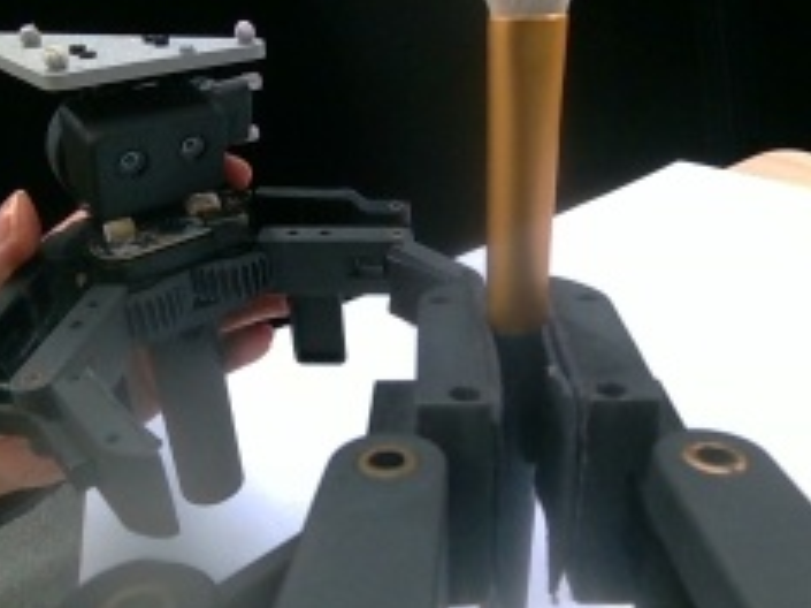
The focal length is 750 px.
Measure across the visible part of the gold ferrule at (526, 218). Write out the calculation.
Physical size ≈ 3.7 cm
Edge pixels: (526, 19), (526, 329)
Apparent size = 329 − 19 = 310 px
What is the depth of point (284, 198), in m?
0.240
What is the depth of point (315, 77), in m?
1.189
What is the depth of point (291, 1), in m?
1.144
